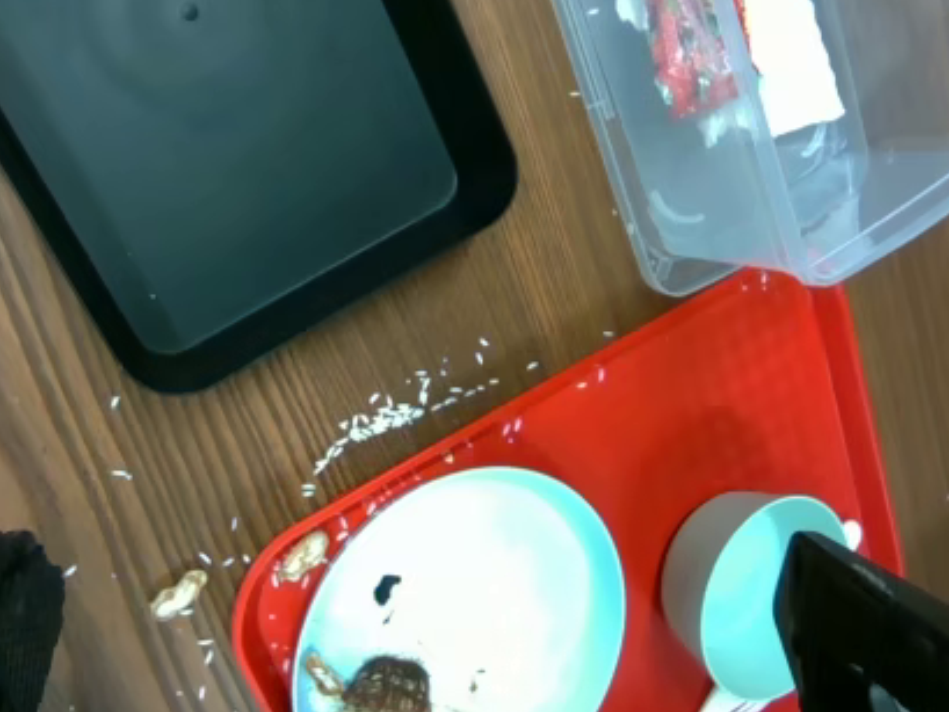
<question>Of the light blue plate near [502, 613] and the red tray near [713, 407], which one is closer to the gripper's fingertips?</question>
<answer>The light blue plate.</answer>
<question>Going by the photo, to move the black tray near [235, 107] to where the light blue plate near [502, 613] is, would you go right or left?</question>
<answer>Right.</answer>
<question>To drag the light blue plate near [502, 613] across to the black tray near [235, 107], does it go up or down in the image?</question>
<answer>Up.</answer>
